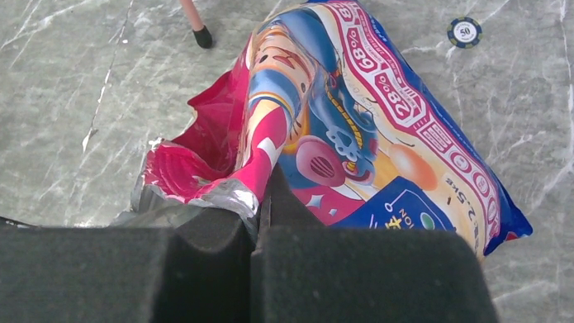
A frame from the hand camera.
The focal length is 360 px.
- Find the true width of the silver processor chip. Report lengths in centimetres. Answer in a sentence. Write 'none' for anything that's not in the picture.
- none
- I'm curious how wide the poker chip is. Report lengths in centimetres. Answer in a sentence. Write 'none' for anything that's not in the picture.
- For the poker chip, the width is 4 centimeters.
